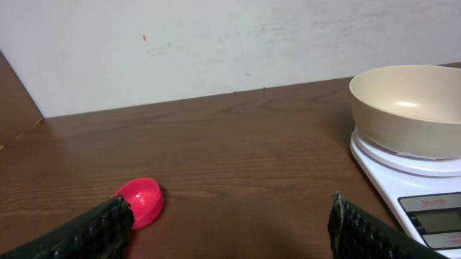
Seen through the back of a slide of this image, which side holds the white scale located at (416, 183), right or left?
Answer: left
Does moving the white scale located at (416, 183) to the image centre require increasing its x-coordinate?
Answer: no
